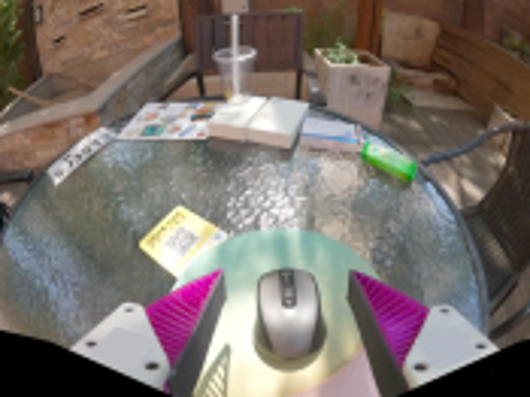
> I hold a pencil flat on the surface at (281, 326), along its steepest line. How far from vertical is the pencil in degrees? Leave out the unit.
81
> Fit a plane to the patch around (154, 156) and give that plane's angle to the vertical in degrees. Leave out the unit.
90
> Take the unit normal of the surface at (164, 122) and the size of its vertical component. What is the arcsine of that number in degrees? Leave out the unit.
89
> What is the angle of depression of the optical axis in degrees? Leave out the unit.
46
